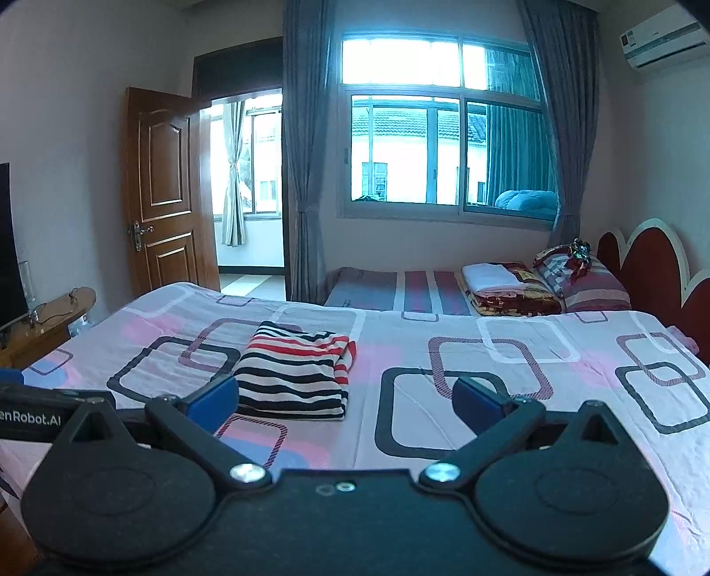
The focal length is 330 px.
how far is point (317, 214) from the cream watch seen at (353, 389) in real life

not found

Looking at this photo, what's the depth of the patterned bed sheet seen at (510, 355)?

0.71 meters

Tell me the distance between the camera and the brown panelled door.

1.94 meters

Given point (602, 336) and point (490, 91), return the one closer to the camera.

point (602, 336)

